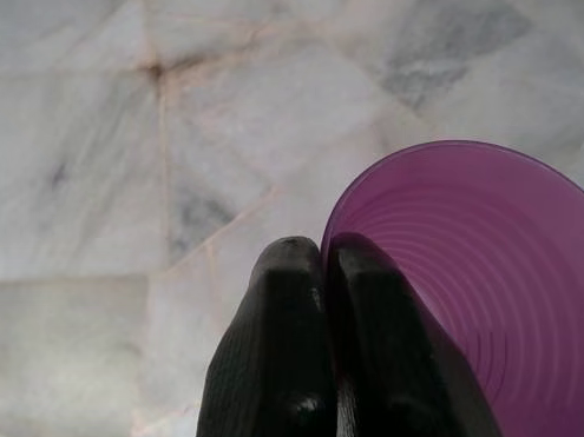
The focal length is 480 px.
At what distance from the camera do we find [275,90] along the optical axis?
0.777 m

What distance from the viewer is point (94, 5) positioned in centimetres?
79.5

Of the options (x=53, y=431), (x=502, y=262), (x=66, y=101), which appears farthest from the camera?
(x=66, y=101)

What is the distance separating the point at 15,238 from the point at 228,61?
1.409 feet

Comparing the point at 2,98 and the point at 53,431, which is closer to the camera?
the point at 53,431

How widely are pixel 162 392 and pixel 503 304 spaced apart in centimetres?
63.7

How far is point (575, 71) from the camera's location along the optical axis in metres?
0.806

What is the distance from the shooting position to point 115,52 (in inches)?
30.76

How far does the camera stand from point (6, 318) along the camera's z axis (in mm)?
688

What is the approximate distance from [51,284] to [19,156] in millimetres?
218

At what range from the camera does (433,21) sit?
0.809 metres

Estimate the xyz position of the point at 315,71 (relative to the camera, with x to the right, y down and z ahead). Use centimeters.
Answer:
(3.9, -24.1, 78.7)

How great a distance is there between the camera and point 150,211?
723 millimetres

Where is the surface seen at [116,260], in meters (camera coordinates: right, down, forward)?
(-0.259, 0.063, 0.707)

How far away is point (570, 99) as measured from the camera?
0.800 metres

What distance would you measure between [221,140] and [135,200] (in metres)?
0.161

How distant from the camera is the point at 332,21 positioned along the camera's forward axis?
80.2 cm

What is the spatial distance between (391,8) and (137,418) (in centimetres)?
75.2

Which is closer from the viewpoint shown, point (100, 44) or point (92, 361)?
point (92, 361)

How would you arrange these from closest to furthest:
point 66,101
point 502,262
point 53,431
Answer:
point 502,262 → point 53,431 → point 66,101

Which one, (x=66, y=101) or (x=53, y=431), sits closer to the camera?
(x=53, y=431)

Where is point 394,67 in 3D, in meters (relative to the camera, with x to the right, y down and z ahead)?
(0.169, -0.248, 0.794)

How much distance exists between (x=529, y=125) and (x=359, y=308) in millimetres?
834
